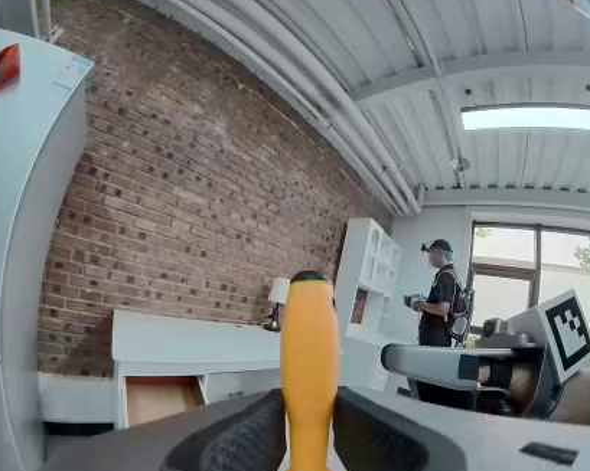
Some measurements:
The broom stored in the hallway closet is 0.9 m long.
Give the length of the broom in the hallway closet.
0.9 m

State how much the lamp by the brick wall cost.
Can't tell from the photo.

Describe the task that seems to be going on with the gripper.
Holding or moving an orange object

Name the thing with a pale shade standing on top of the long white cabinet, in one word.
Lamp

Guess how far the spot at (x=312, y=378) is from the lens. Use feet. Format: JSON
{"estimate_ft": 0.3}

